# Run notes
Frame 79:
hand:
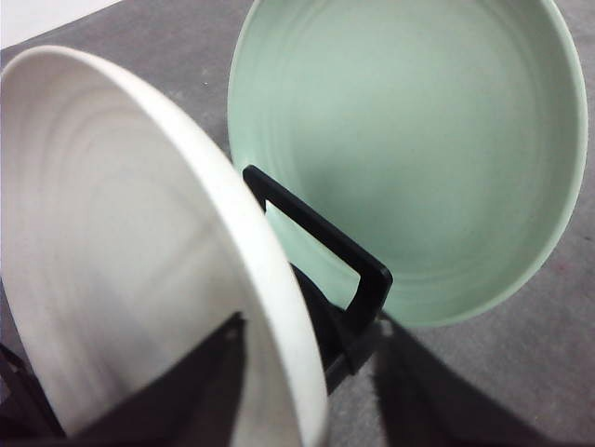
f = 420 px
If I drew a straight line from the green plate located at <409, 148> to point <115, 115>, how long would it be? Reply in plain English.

Close to 15.0 cm.

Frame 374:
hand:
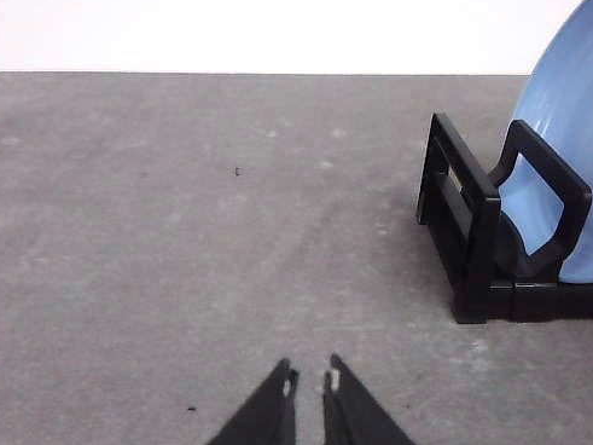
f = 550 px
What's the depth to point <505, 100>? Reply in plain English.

Roughly 63.3 cm.

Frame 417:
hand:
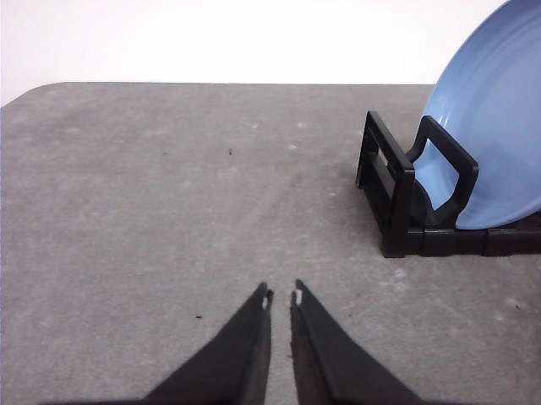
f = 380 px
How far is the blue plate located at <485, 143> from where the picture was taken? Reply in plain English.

34.7 cm or so.

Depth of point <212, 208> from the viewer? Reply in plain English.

Roughly 36.4 cm from the viewpoint.

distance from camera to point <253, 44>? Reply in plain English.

Roughly 67.0 cm.

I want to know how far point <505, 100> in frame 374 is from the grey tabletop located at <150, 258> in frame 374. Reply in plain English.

Roughly 46.3 cm.

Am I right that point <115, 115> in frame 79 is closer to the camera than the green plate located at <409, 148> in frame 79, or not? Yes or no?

Yes

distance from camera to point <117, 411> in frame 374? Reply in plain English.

Approximately 25.2 cm.

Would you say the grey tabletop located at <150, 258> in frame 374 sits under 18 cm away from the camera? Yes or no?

No

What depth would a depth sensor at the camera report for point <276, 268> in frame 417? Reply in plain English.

I'd estimate 29.5 cm.

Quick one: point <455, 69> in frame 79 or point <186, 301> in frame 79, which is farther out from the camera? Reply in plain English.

Point <455, 69> in frame 79 lies farther out.

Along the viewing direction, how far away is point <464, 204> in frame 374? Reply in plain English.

Estimated at 34.2 cm.

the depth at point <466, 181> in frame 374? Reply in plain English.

Roughly 29.7 cm from the viewpoint.

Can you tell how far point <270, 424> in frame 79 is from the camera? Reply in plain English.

Roughly 13.4 cm.

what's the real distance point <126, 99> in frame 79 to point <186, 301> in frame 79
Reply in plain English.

Best guess: 7.2 cm.

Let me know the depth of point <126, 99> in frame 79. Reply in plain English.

Depth: 13.8 cm.

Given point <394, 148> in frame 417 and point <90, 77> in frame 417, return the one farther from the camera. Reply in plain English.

It would be point <90, 77> in frame 417.

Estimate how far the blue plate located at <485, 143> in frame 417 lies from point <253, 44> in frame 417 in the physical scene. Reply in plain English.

About 45.6 cm.

